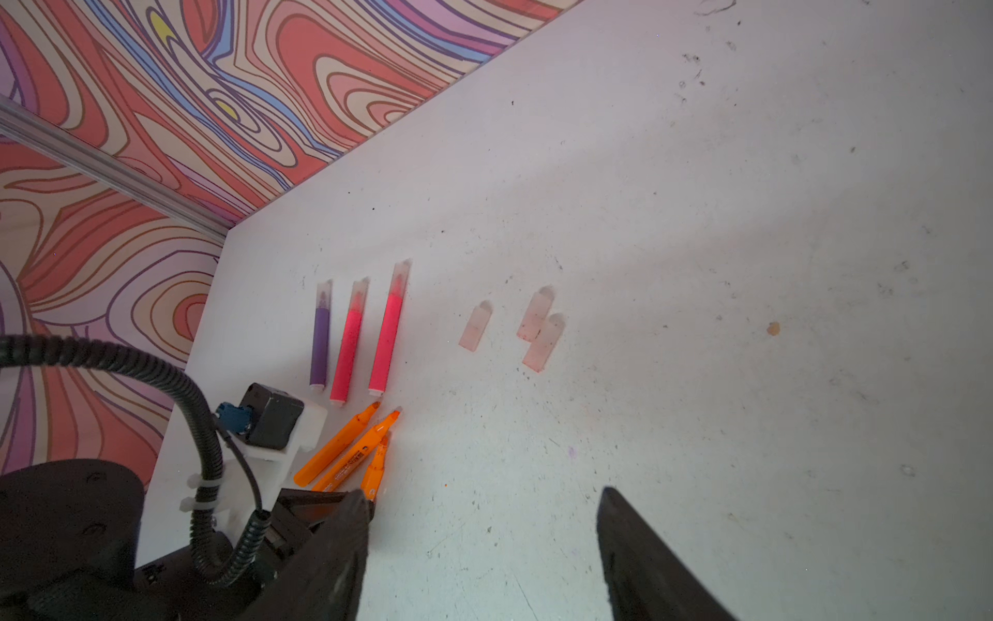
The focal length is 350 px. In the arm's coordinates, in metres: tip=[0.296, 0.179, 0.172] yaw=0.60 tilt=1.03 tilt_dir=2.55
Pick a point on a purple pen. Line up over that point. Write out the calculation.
Purple pen: at (322, 313)
Going straight down, the gripper lands at: (607, 497)
Gap right in the picture ≈ -0.307 m
Gap up in the picture ≈ 0.189 m
Picture right, in the arm's axes = (cos(yaw), sin(yaw)) = (cos(0.60), sin(0.60)) = (0.825, 0.565)
Picture up, in the arm's axes = (-sin(yaw), cos(yaw)) = (-0.565, 0.825)
Move = gap right × picture right + gap up × picture up = -0.307 × (0.825, 0.565) + 0.189 × (-0.565, 0.825) = (-0.360, -0.018) m
Goal = tip + move = (0.296, 0.179) + (-0.360, -0.018) = (-0.064, 0.161) m
Distance to move = √((-0.360)² + (-0.018)²) = 0.360 m
Lined up to begin with (within 0.02 m)? 0.360 ≥ 0.02, so no
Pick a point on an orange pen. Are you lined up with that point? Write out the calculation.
Orange pen: at (353, 428)
Going straight down, the gripper lands at: (607, 497)
Gap right in the picture ≈ -0.225 m
Gap up in the picture ≈ 0.056 m
Picture right, in the arm's axes = (cos(yaw), sin(yaw)) = (cos(0.60), sin(0.60)) = (0.825, 0.565)
Picture up, in the arm's axes = (-sin(yaw), cos(yaw)) = (-0.565, 0.825)
Move = gap right × picture right + gap up × picture up = -0.225 × (0.825, 0.565) + 0.056 × (-0.565, 0.825) = (-0.217, -0.081) m
Goal = tip + move = (0.296, 0.179) + (-0.217, -0.081) = (0.079, 0.098) m
Distance to move = √((-0.217)² + (-0.081)²) = 0.232 m
Lined up (within 0.02 m)? 0.232 ≥ 0.02, so no
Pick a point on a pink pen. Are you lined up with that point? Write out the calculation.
Pink pen: at (401, 270)
Going straight down, the gripper lands at: (607, 497)
Gap right in the picture ≈ -0.182 m
Gap up in the picture ≈ 0.208 m
Picture right, in the arm's axes = (cos(yaw), sin(yaw)) = (cos(0.60), sin(0.60)) = (0.825, 0.565)
Picture up, in the arm's axes = (-sin(yaw), cos(yaw)) = (-0.565, 0.825)
Move = gap right × picture right + gap up × picture up = -0.182 × (0.825, 0.565) + 0.208 × (-0.565, 0.825) = (-0.268, 0.069) m
Goal = tip + move = (0.296, 0.179) + (-0.268, 0.069) = (0.028, 0.248) m
Distance to move = √((-0.268)² + 0.069²) = 0.277 m
Lined up (within 0.02 m)? 0.277 ≥ 0.02, so no
